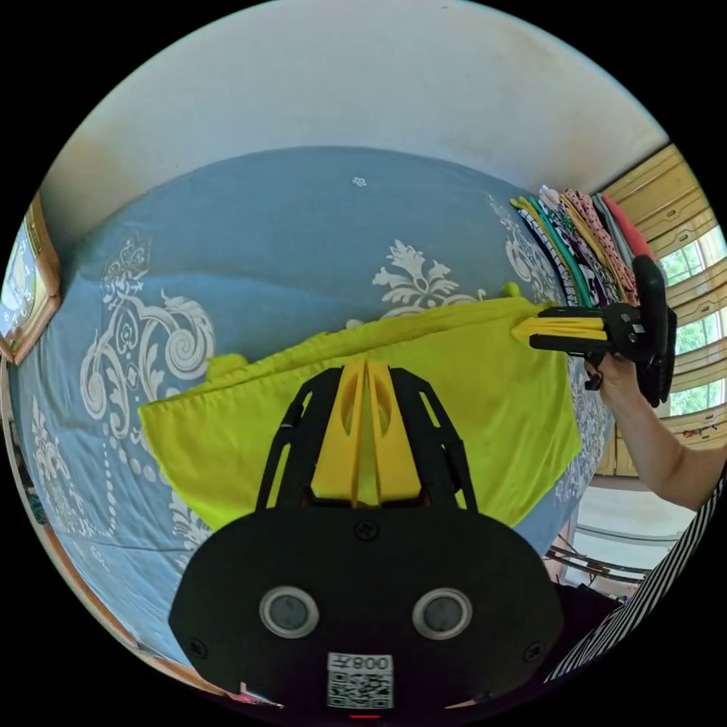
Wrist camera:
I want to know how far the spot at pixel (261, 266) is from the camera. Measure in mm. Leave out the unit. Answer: 240
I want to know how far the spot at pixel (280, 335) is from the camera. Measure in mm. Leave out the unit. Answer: 240
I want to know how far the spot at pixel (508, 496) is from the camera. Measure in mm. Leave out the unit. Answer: 296
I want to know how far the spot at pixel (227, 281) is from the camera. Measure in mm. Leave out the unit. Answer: 226
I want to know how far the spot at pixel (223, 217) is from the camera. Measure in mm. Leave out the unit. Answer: 228
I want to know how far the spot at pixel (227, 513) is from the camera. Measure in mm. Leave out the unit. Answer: 166
